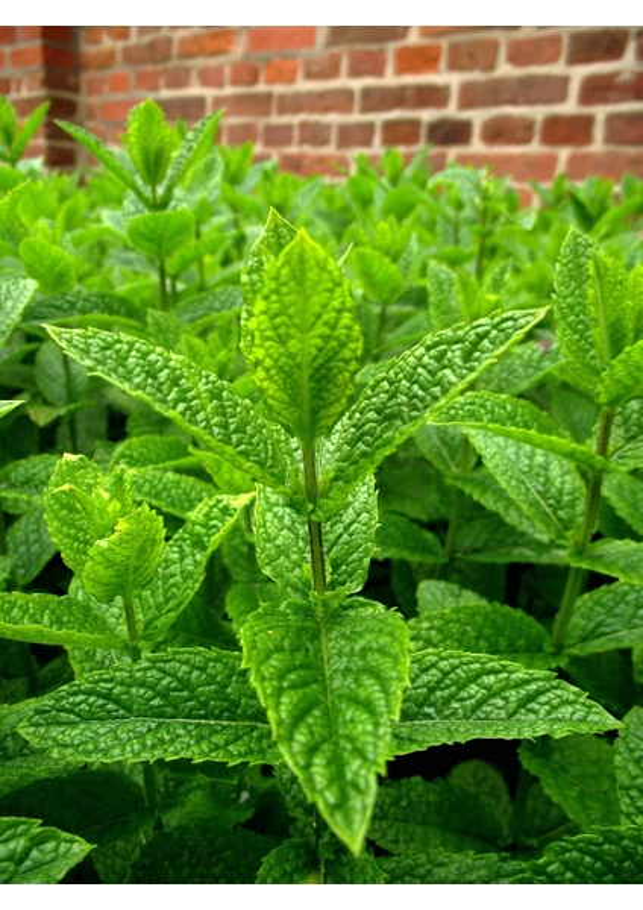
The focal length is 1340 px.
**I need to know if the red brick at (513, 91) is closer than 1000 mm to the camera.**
nope

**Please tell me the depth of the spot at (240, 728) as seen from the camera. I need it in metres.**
0.736 m

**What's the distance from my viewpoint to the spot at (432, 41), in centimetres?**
279.8 cm

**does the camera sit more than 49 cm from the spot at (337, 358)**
yep

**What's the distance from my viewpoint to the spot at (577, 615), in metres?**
0.886 m

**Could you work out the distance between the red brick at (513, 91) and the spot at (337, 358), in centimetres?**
218.1 cm

